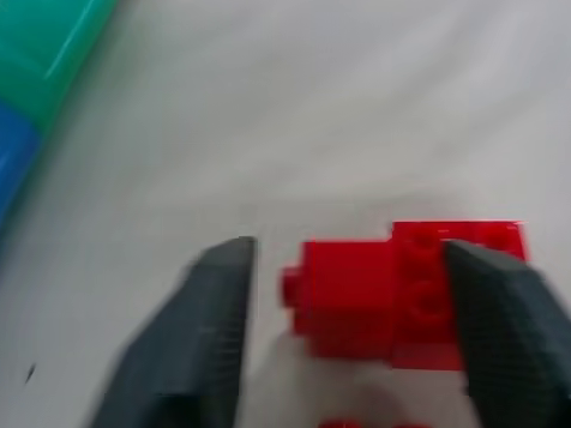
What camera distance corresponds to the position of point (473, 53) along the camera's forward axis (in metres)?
0.183

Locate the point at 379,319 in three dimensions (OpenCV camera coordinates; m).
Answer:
(0.020, 0.023, 0.100)

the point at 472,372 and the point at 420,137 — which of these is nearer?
the point at 472,372

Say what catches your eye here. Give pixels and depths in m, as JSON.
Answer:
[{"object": "square red block", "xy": [346, 313], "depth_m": 0.099}]

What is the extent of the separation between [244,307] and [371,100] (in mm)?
107

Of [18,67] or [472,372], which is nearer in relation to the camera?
[472,372]

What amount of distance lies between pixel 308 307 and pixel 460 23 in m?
0.153

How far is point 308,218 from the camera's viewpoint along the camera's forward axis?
0.455 feet

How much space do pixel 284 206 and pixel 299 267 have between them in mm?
27

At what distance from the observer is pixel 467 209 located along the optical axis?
5.28 inches

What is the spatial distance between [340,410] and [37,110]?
0.385ft

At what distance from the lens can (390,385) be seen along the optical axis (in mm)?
107

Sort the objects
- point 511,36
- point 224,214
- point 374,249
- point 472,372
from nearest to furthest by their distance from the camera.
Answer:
1. point 472,372
2. point 374,249
3. point 224,214
4. point 511,36

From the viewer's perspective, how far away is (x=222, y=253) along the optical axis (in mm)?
92

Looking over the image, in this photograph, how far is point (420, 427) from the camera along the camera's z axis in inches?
3.75

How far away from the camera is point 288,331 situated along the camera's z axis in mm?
117

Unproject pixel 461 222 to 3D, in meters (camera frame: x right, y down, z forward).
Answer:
(0.045, 0.002, 0.117)

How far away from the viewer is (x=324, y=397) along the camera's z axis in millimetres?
107
